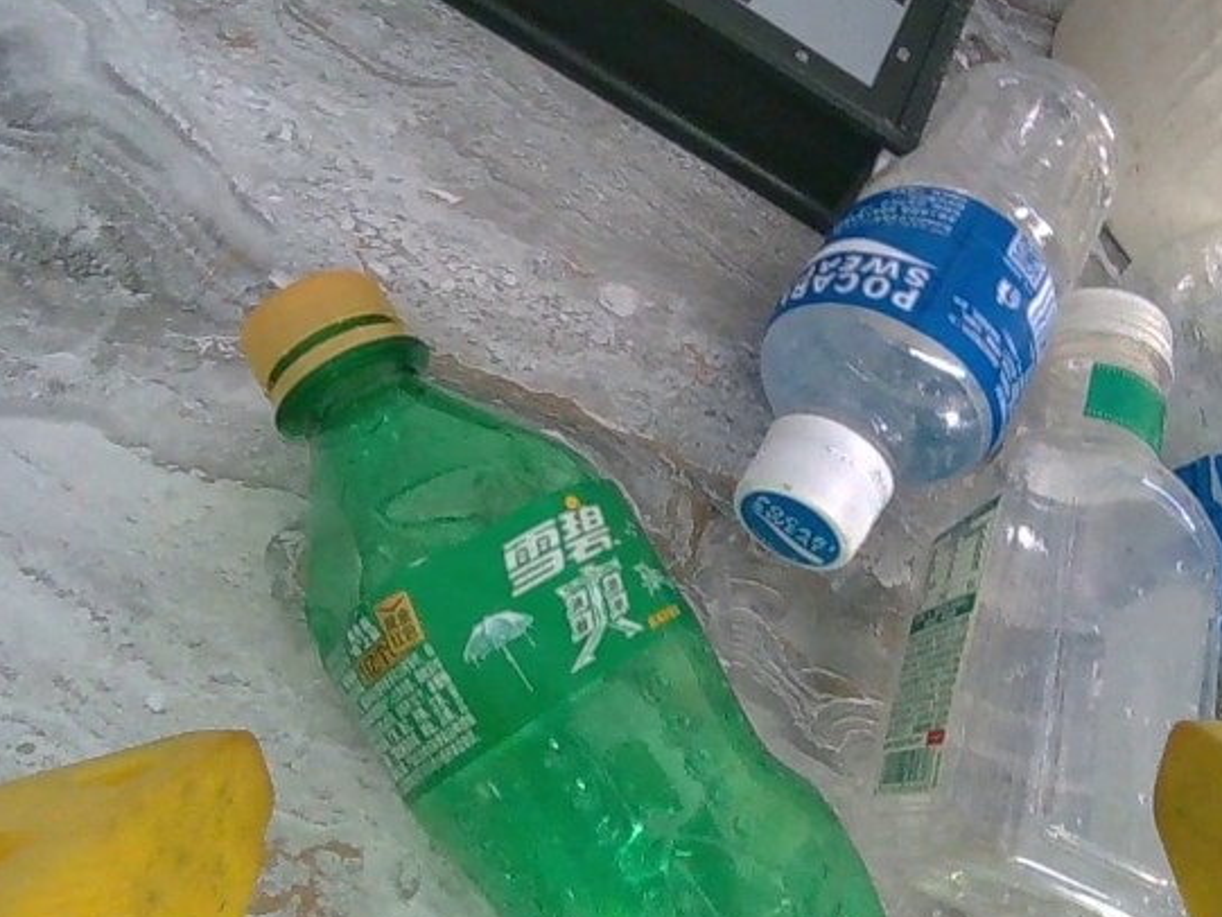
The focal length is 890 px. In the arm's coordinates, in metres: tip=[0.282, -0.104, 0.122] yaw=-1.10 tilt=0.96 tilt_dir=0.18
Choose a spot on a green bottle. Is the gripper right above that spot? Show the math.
Green bottle: pixel (516, 651)
Going straight down, the gripper lands at: (582, 807)
Offset right in the picture ≈ -0.014 m
Offset up in the picture ≈ 0.022 m
Picture right, in the arm's axes = (cos(yaw), sin(yaw)) = (cos(-1.10), sin(-1.10)) = (0.454, -0.891)
Picture up, in the arm's axes = (-sin(yaw), cos(yaw)) = (0.891, 0.454)
Move = offset right × picture right + offset up × picture up = -0.014 × (0.454, -0.891) + 0.022 × (0.891, 0.454) = (0.013, 0.022) m
New position = tip + move = (0.282, -0.104) + (0.013, 0.022) = (0.295, -0.082) m
Distance to move = √(0.013² + 0.022²) = 0.026 m
Lined up (within 0.02 m)? 0.026 ≥ 0.02, so no
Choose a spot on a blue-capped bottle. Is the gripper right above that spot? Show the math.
Blue-capped bottle: pixel (902, 346)
Going straight down, the gripper lands at: (582, 807)
Offset right in the picture ≈ 0.063 m
Offset up in the picture ≈ 0.093 m
Picture right, in the arm's axes = (cos(yaw), sin(yaw)) = (cos(-1.10), sin(-1.10)) = (0.454, -0.891)
Picture up, in the arm's axes = (-sin(yaw), cos(yaw)) = (0.891, 0.454)
Move = offset right × picture right + offset up × picture up = 0.063 × (0.454, -0.891) + 0.093 × (0.891, 0.454) = (0.111, -0.014) m
New position = tip + move = (0.282, -0.104) + (0.111, -0.014) = (0.393, -0.118) m
Distance to move = √(0.111² + (-0.014)²) = 0.112 m
Lined up (within 0.02 m)? 0.112 ≥ 0.02, so no
